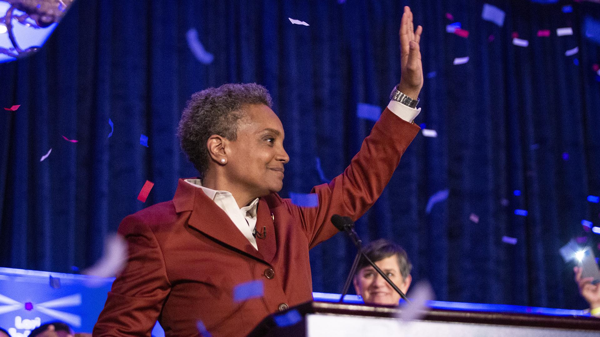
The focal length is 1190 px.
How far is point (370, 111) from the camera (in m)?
6.16
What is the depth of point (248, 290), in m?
2.73
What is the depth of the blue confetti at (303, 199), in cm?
361.7
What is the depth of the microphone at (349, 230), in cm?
275.8
